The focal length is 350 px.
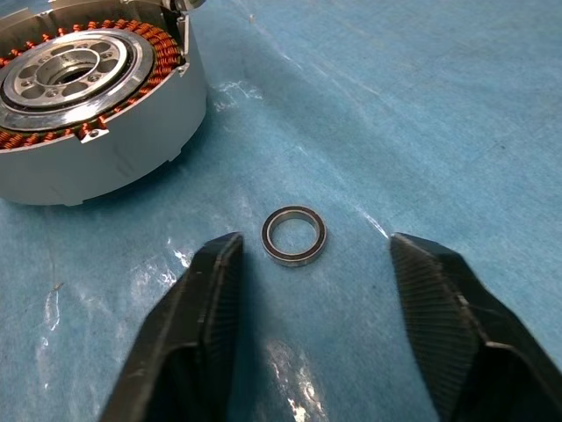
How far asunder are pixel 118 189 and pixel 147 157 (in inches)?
0.93

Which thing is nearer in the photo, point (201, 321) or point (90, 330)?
point (201, 321)

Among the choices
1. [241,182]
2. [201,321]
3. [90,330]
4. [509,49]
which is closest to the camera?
[201,321]

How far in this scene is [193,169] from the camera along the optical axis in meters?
0.13

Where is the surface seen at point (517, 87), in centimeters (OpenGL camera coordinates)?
(9.3, 4.8, -13.3)

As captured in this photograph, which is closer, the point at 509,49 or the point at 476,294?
the point at 476,294

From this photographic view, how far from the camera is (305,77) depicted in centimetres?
15.2

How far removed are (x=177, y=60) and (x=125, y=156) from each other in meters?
0.04

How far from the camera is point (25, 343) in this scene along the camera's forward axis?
0.10 meters

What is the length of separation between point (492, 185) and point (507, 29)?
3.69 inches

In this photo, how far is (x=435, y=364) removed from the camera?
0.07 m

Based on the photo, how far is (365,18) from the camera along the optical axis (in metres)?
0.17

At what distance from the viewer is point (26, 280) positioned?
10.6 centimetres

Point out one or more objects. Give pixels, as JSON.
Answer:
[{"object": "small dark ring", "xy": [295, 234]}]

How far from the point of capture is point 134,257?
0.11 m

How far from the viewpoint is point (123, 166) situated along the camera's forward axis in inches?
4.23

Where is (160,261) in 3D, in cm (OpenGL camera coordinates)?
(-3.5, -1.5, -10.6)

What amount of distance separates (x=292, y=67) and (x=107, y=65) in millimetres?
77
